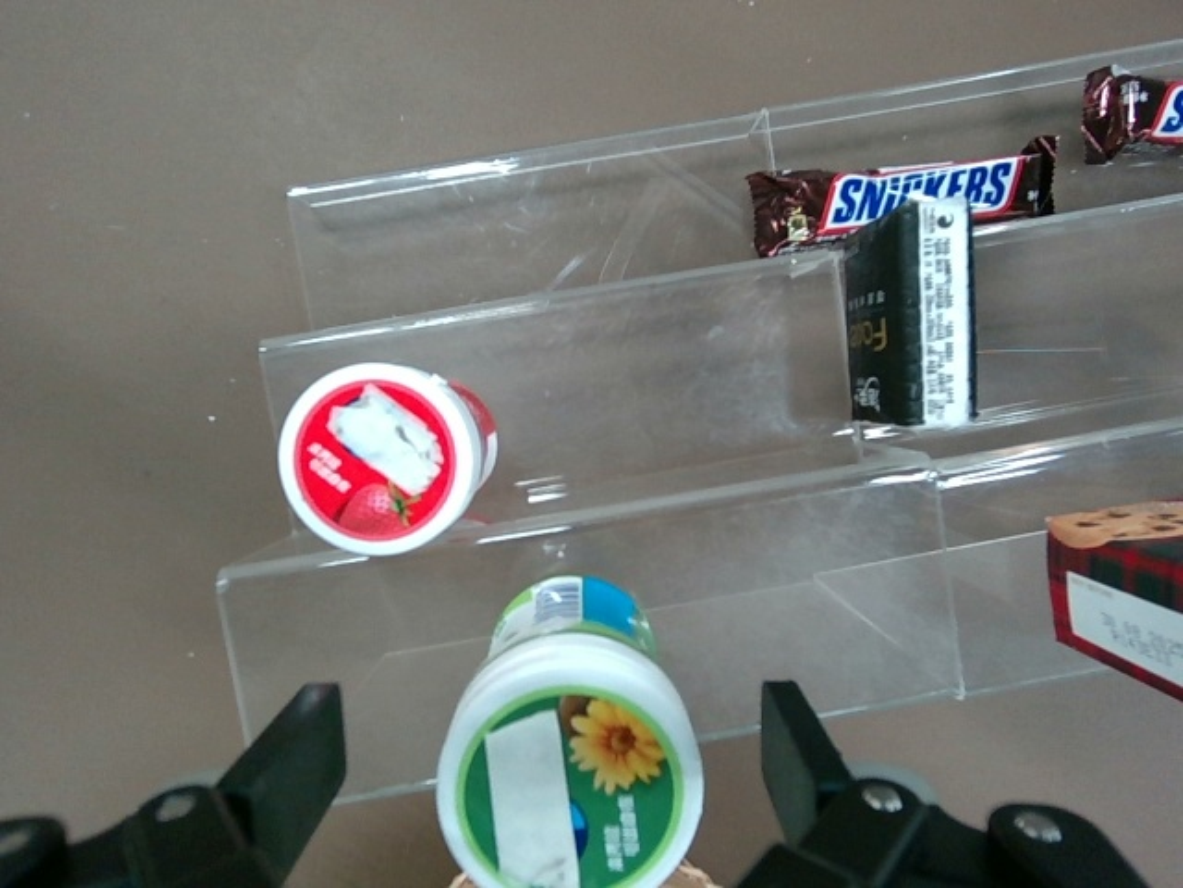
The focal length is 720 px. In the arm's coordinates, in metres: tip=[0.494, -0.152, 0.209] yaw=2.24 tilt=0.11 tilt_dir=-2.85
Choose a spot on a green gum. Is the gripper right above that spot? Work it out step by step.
Green gum: pixel (570, 759)
Going straight down, the gripper lands at: (555, 689)
Error right in the image ≈ 0.003 m
Error up in the image ≈ -0.009 m
Image right, in the arm's axes = (cos(yaw), sin(yaw)) = (cos(2.24), sin(2.24)) = (-0.620, 0.784)
Image up, in the arm's axes = (-sin(yaw), cos(yaw)) = (-0.784, -0.620)
Move = error right · image right + error up · image up = 0.003 · (-0.620, 0.784) + (-0.009) · (-0.784, -0.620) = (0.005, 0.008) m
Goal = tip + move = (0.494, -0.152) + (0.005, 0.008) = (0.499, -0.144) m
Length of the move = √(0.005² + 0.008²) = 0.009 m
Lined up (within 0.02 m)? 0.009 < 0.02, so yes
